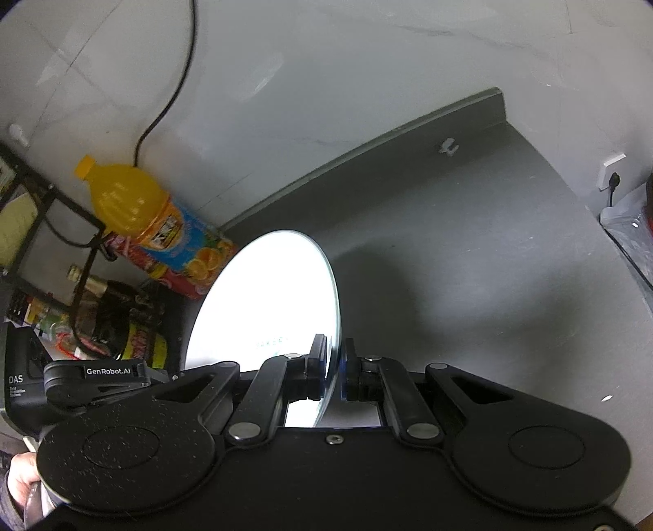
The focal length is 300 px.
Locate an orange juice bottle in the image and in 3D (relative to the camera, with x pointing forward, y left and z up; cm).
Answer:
[135, 213], at (28.8, 22.6, 6.6)

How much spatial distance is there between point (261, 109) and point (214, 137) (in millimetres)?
68

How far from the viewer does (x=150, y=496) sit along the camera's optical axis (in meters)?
0.032

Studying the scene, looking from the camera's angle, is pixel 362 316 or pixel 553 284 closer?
pixel 553 284

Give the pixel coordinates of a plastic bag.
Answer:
[629,233]

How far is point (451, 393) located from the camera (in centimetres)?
7.0

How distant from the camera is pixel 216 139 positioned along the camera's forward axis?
1.066 feet

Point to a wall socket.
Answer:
(604, 178)

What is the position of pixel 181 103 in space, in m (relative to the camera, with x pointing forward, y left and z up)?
(0.276, 0.173, 0.190)

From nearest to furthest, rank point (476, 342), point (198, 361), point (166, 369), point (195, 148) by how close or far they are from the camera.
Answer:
point (198, 361)
point (476, 342)
point (195, 148)
point (166, 369)

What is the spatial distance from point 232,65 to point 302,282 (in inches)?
9.86

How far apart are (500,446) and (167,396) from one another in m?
0.082

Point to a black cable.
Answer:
[177,90]

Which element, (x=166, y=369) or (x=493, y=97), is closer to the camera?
(x=493, y=97)

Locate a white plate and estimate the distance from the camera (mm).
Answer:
[265, 294], 206 mm

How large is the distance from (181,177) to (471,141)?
38.7cm

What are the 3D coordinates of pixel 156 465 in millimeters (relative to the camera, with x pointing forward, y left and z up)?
(40, 32, -35)

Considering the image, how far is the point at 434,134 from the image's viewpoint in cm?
34.2

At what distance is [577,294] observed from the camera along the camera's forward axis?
20.7 centimetres

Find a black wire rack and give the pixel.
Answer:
(61, 213)

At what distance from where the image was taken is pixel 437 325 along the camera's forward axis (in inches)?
10.49

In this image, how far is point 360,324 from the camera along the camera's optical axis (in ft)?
1.011

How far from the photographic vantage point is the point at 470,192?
0.311 m
